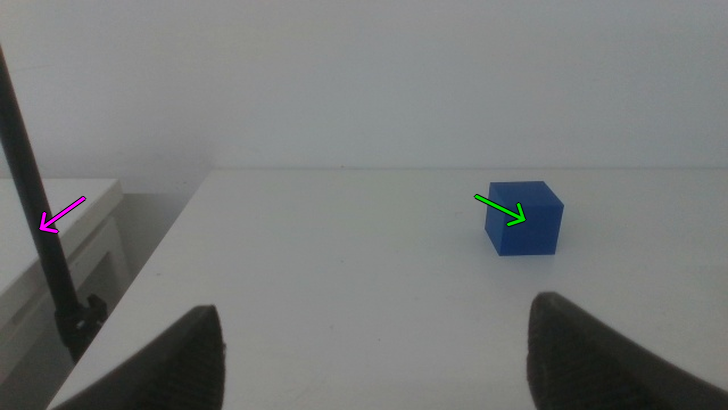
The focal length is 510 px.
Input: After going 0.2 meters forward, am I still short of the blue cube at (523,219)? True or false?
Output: True.
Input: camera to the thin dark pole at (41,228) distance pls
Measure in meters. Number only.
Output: 0.432
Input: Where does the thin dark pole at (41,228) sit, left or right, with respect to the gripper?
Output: left
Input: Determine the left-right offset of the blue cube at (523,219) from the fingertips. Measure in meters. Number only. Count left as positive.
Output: -0.135
